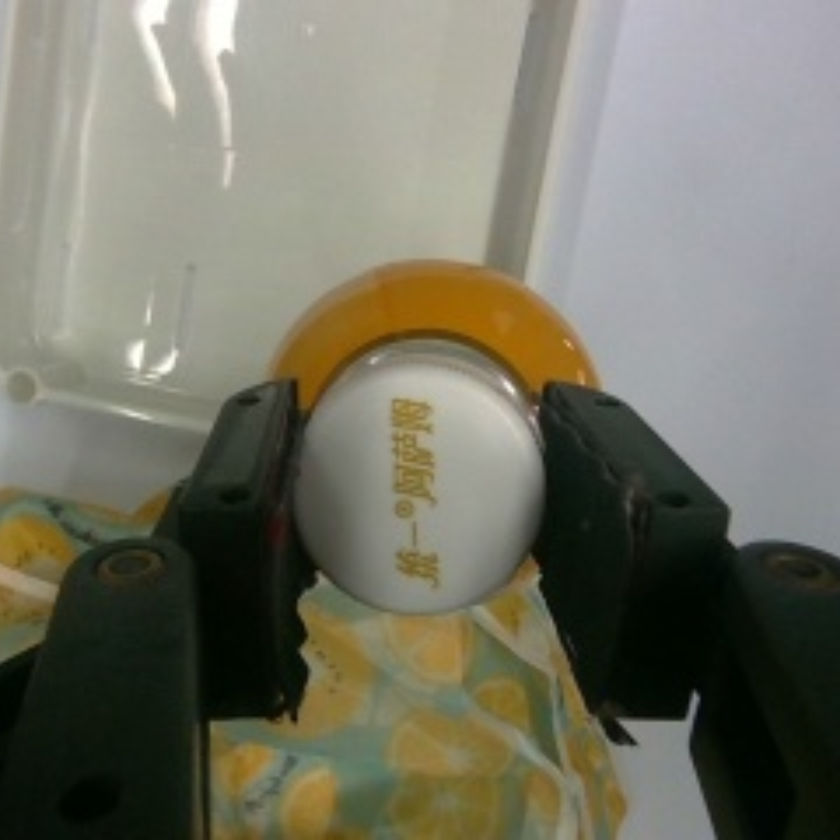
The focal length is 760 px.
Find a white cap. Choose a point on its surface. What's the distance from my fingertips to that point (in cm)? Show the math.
Where the fingertips would meet: at (414, 471), depth ~ 11.4 cm
White cap: at (418, 491), depth ~ 9.3 cm
Ahead = object depth - fingertip depth = 9.3 - 11.4 = -2.1 cm
Right of the fingertips ~ -0.1 cm
Down from the fingertips ~ 0.1 cm
Distance = sqrt(ahead**2 + right**2 + down**2) = sqrt((-2.1)**2 + (-0.1)**2 + 0.1**2) = 2.1 cm
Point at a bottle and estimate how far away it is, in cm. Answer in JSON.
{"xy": [425, 351], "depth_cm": 9.6}
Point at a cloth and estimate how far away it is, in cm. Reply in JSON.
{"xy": [439, 743], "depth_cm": 26.5}
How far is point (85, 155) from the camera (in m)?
0.31
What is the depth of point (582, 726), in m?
0.30
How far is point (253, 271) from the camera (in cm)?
30.9
